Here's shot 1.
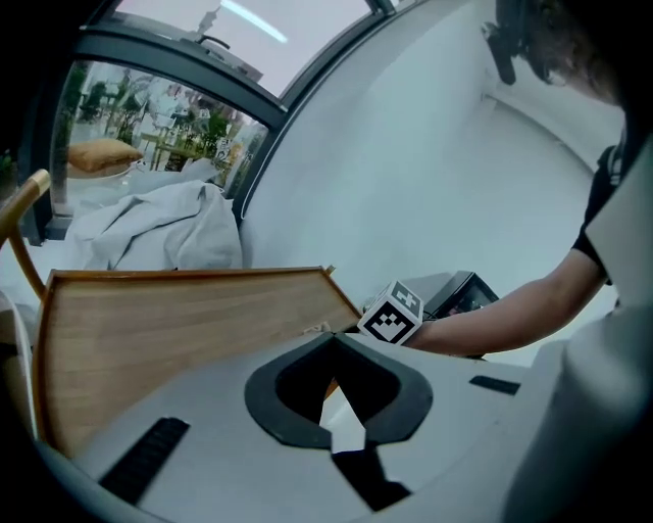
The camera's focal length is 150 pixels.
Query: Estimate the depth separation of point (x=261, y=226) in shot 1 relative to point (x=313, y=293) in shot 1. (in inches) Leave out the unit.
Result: 4.7
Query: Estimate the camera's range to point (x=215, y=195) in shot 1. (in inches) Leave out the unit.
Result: 15.2
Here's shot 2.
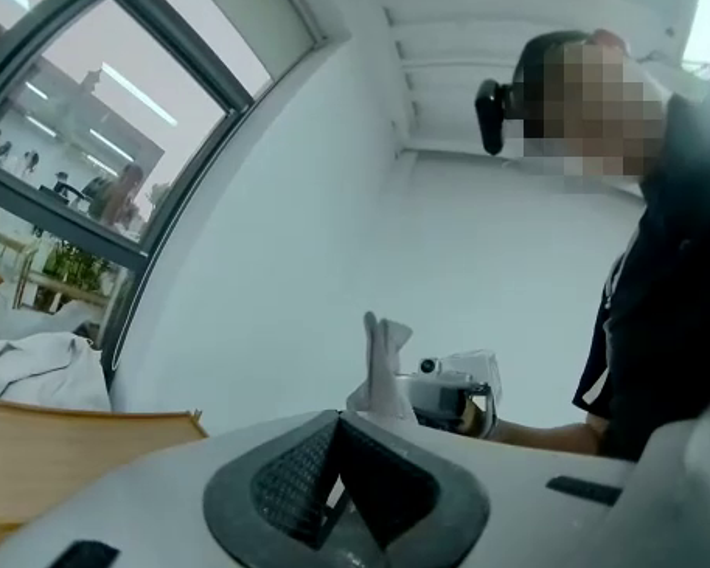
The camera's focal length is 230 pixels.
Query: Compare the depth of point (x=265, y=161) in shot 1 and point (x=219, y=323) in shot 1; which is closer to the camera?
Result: point (x=219, y=323) in shot 1
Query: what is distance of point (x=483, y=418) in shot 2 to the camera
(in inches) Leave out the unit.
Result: 8.3
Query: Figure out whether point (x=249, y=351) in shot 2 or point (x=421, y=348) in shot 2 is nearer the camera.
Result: point (x=249, y=351) in shot 2
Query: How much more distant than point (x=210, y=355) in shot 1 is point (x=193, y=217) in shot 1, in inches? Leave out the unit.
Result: 8.8
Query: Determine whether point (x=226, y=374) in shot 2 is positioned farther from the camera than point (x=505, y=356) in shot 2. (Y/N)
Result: N
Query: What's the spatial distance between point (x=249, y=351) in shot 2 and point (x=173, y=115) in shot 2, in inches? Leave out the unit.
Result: 41.2
